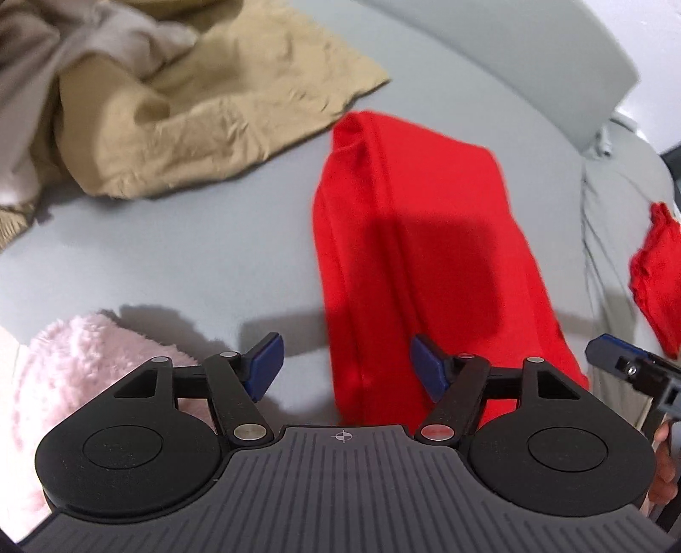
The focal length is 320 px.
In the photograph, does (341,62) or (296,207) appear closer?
(296,207)

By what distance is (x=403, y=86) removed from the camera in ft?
1.063

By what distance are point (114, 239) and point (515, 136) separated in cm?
46.4

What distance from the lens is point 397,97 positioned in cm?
31.2

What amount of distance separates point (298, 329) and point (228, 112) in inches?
6.07

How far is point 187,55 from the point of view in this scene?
0.192 m

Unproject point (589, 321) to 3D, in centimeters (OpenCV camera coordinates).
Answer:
(30.7, 6.8, 31.9)

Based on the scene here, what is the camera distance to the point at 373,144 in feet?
0.685

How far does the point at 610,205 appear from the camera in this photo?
0.407 meters

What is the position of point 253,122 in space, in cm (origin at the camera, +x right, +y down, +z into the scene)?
(-7.0, -10.5, 20.6)

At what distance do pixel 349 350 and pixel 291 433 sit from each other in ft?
0.393

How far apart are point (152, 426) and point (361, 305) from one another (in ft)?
0.453

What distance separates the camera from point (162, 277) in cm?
16.2

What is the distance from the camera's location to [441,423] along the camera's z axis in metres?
0.063

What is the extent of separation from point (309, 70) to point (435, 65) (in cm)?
20.1

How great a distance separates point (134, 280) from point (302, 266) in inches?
4.15

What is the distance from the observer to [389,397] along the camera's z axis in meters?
0.170

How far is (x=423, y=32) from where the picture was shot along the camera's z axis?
1.313 feet

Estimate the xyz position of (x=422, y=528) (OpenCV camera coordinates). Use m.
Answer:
(0.011, 0.040, 0.036)

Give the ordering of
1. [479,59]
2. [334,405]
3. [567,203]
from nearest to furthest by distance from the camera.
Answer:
[334,405]
[567,203]
[479,59]

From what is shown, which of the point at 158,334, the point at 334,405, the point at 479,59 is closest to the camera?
the point at 158,334

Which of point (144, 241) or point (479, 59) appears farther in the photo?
point (479, 59)

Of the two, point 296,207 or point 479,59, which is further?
point 479,59
